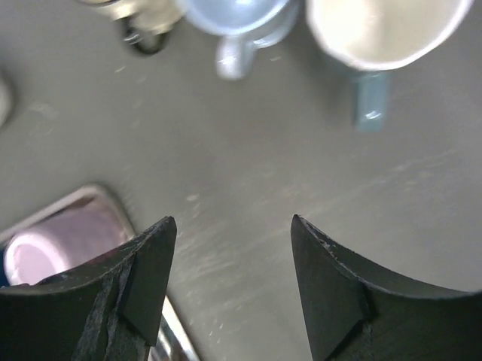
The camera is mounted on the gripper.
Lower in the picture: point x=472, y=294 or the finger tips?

point x=472, y=294

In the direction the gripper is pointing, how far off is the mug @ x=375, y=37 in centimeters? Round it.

9 centimeters

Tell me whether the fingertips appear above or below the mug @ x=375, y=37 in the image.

below

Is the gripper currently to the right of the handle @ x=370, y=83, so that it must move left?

no

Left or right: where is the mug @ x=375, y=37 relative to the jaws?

right

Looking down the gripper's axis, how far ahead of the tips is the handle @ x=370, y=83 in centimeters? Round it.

16 centimeters

